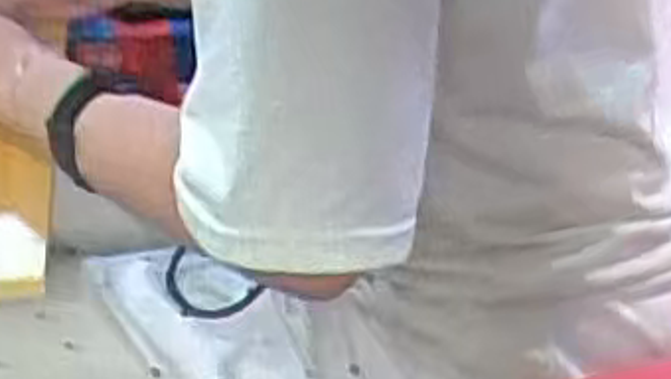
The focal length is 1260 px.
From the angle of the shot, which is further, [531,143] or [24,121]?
[24,121]

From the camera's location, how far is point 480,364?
2.216 feet

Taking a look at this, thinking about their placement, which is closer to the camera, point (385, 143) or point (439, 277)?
point (439, 277)

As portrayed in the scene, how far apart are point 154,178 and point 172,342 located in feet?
0.321

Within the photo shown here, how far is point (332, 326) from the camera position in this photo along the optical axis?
0.687 m

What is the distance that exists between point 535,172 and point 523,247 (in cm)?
4.2

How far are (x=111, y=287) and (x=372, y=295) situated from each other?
152 millimetres

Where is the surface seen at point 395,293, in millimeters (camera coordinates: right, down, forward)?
(32, 56, 685)

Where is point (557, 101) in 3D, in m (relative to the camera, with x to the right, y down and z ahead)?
(0.111, -0.044, 0.645)

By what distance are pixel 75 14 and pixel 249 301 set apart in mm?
392

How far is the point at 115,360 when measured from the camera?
69.2 centimetres

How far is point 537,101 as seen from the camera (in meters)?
0.642

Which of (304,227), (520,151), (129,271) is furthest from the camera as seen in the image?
(129,271)

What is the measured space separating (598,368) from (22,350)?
0.311 m

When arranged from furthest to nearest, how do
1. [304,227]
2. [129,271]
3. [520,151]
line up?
1. [129,271]
2. [520,151]
3. [304,227]

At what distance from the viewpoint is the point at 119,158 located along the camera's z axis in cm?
71.4

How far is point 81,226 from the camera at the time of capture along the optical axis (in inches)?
30.96

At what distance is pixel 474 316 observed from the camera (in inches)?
26.72

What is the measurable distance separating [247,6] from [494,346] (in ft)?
0.732

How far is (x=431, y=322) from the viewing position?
26.87 inches

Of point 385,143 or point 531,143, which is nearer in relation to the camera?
point 531,143

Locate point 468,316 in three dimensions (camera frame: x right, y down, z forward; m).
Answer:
(0.071, 0.068, 0.680)

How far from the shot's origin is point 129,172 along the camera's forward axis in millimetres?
718
